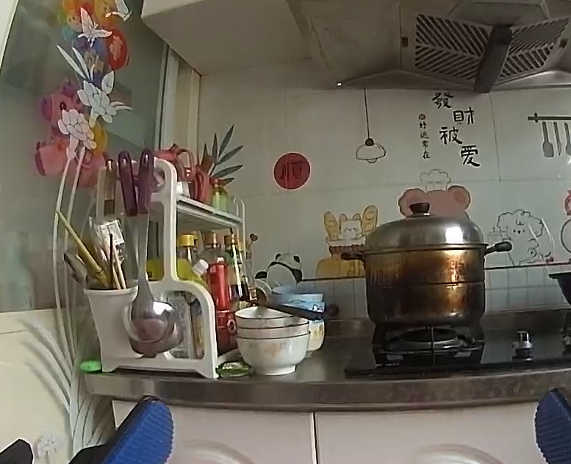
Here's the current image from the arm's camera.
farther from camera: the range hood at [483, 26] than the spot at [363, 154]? No
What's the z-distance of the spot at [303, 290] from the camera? 1231 millimetres
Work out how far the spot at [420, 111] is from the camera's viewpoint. 1195 millimetres
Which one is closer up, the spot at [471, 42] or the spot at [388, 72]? The spot at [471, 42]
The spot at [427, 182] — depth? 1172 millimetres
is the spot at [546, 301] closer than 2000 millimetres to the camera Yes
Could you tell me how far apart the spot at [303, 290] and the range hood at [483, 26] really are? 819 millimetres
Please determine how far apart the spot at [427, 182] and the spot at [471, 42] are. 405 millimetres
